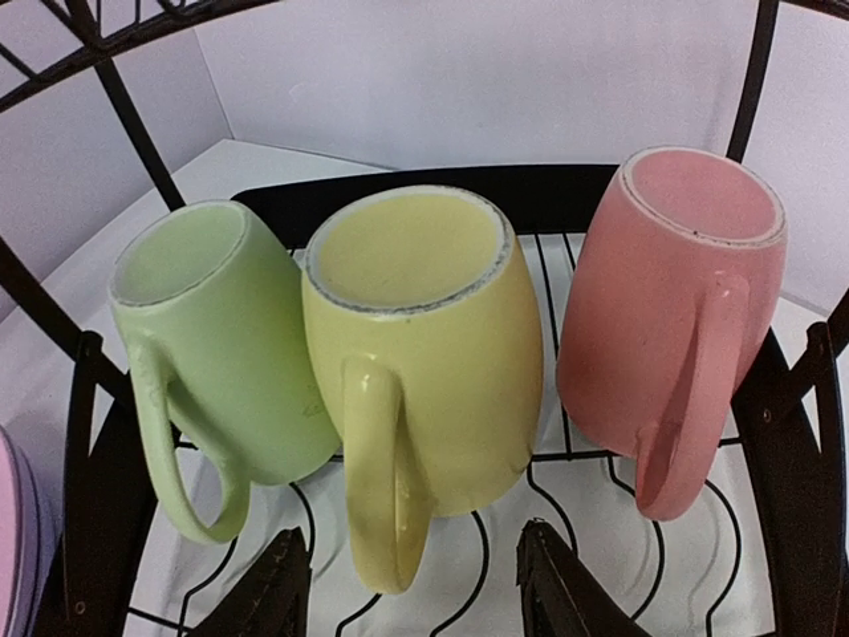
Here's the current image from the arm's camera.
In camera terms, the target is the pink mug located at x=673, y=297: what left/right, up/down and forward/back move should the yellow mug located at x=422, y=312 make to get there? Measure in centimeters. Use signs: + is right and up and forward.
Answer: (7.2, 0.5, 1.3)
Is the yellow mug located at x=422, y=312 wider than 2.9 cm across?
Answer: Yep
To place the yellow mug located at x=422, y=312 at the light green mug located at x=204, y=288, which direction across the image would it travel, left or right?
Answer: left
